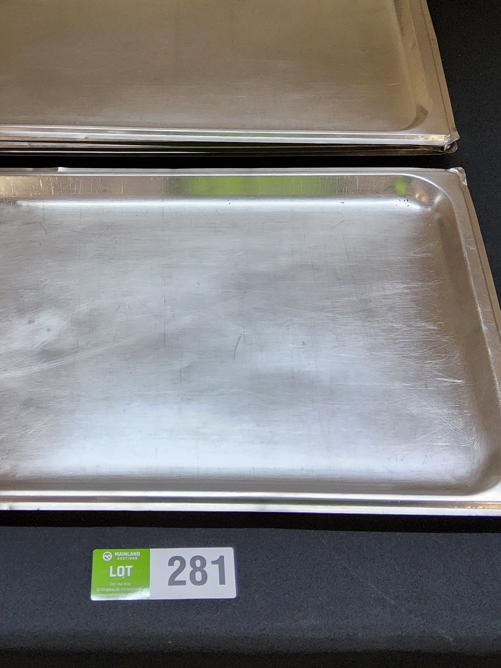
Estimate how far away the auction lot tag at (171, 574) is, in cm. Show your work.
Edge pixels: (91, 576), (235, 573)
True size ≈ 9.6 cm
Apparent size = √((235 − 91)² + (576 − 573)²) = 144 px
Focal length ≈ 860 px
Depth = focal length × true size ÷ apparent size = 860 × 9.6 ÷ 144 = 57.3 cm
